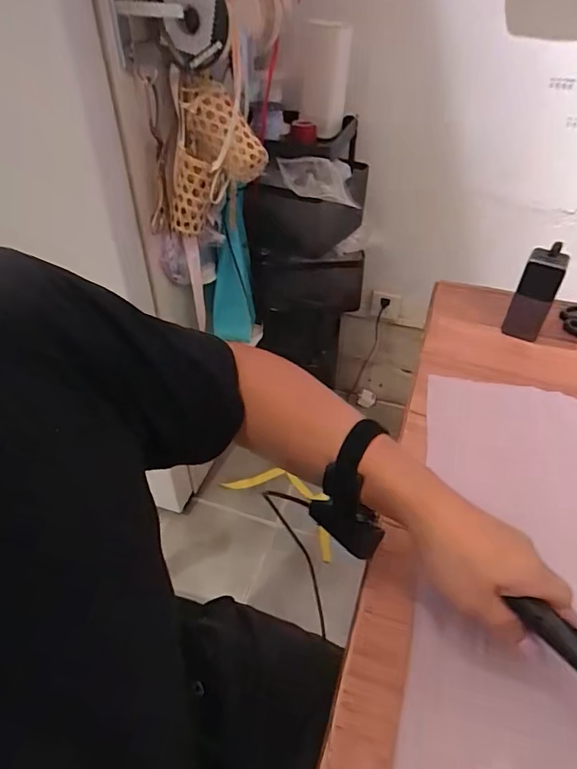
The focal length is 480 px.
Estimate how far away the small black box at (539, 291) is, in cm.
72.1
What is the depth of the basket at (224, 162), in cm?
84.2
